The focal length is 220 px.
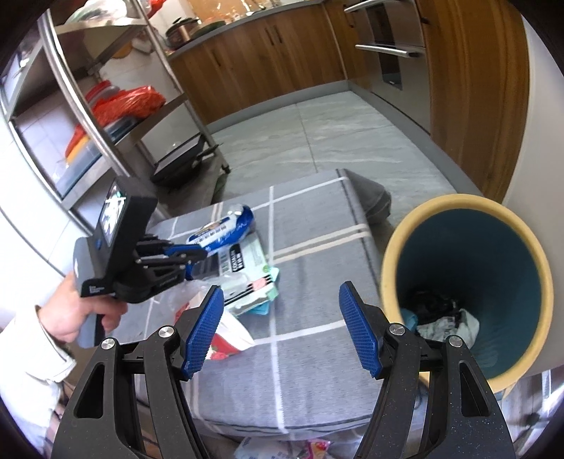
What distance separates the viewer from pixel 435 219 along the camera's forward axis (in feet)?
0.795

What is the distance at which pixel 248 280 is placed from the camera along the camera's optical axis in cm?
26.5

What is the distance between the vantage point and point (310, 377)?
195mm

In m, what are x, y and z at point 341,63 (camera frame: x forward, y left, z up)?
(1.166, -0.425, 1.226)

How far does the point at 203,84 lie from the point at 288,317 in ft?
5.506

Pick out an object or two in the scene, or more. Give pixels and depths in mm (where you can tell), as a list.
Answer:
- steel shelf rack [105,105]
- cushion [317,247]: 304 mm
- teal bin [469,282]

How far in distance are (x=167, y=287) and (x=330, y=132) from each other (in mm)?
1014

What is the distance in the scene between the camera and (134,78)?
796 mm

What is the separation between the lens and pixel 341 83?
51.01 inches

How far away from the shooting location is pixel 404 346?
0.202 feet

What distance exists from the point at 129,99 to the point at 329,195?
0.578 metres

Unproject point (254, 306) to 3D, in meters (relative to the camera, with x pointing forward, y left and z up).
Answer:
(0.244, 0.033, -0.085)

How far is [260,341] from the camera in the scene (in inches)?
9.53

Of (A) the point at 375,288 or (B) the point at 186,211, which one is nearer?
(A) the point at 375,288

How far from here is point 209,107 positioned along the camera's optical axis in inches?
55.66

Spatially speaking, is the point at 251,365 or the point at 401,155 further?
the point at 401,155

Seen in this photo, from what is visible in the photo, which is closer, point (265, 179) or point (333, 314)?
point (333, 314)

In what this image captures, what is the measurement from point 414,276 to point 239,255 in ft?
0.924
